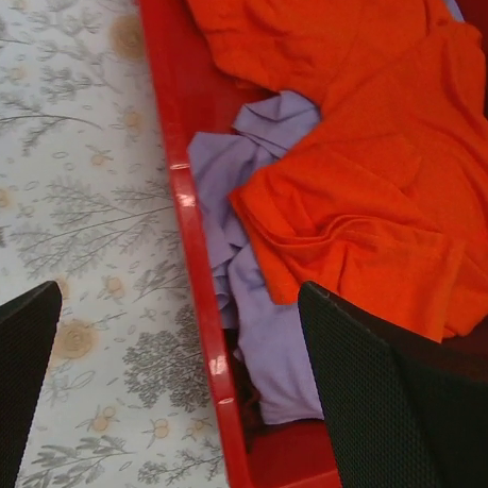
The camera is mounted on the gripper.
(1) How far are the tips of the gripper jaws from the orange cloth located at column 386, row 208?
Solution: Around 7.3 in, I'd say.
